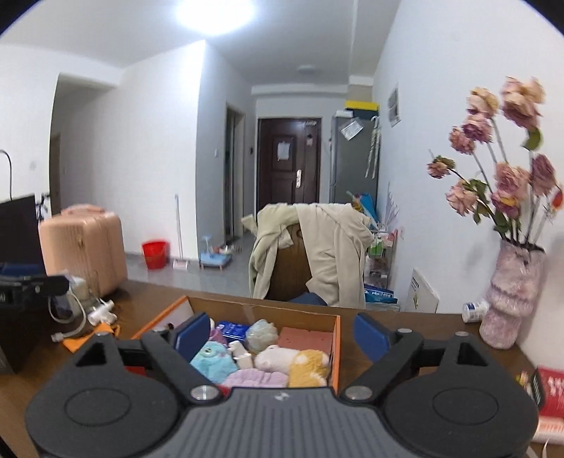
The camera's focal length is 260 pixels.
### Find which of the pale green puff near 261,333 and the orange cardboard box near 337,348 lies farther from the camera.
The pale green puff.

### How far into the scene is the blue fuzzy plush near 215,363, counting from the camera? Measure in metres.
0.4 metres.

### how far between the blue fuzzy plush near 215,363 and the pale green puff near 261,333
Measure in metres.
0.1 metres.

### Give the 3D distance separating the spot at pixel 228,72 and the orange cardboard box near 337,348. Measure in metres.
3.9 metres.

### which one closer to camera, the spot at pixel 342,343 or the spot at pixel 379,220?
The spot at pixel 342,343.

